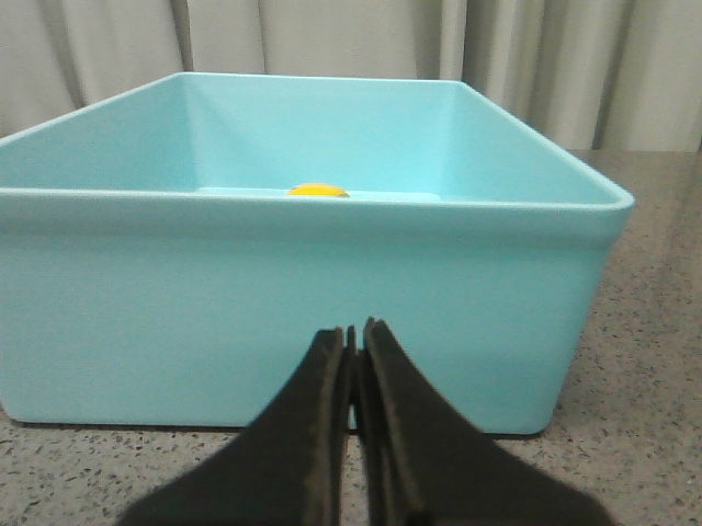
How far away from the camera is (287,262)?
0.178m

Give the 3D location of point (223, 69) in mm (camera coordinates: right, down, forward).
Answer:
(-152, -199, 637)

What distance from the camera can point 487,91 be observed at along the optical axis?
672mm

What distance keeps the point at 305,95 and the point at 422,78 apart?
26.7 centimetres

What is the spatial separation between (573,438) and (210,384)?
0.145 metres

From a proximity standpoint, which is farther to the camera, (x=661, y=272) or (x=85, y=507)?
(x=661, y=272)

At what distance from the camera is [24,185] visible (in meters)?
0.235

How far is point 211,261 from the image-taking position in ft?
0.582

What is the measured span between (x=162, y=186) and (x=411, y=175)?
21.2 cm

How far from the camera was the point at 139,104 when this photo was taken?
359 mm

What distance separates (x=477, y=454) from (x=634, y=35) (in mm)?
722

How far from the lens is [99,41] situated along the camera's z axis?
0.639 metres

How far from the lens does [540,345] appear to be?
193 millimetres

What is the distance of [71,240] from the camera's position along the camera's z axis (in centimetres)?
17.4

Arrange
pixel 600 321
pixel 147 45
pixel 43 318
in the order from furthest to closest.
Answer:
pixel 147 45 → pixel 600 321 → pixel 43 318

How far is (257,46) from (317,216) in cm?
52.2

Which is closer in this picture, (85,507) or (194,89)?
(85,507)

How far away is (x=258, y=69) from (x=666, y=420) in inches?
21.86

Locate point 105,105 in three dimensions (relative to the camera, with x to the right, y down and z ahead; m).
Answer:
(-0.141, -0.076, 0.311)

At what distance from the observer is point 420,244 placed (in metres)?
0.174

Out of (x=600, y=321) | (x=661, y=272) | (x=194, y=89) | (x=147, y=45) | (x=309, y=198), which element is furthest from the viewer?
(x=147, y=45)

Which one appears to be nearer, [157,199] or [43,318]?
[157,199]

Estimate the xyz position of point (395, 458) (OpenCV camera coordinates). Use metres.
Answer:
(0.006, 0.029, 0.071)
